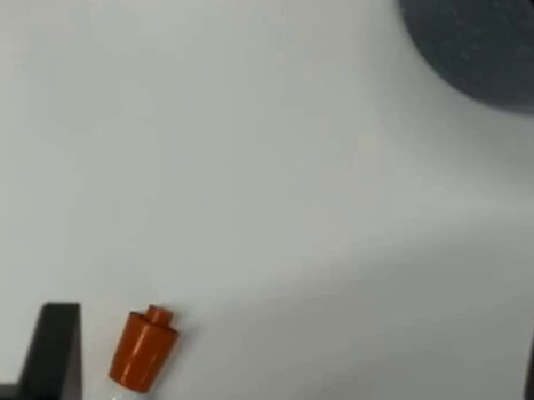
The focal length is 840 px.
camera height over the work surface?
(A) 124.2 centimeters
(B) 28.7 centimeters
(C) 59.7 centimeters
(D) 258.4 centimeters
B
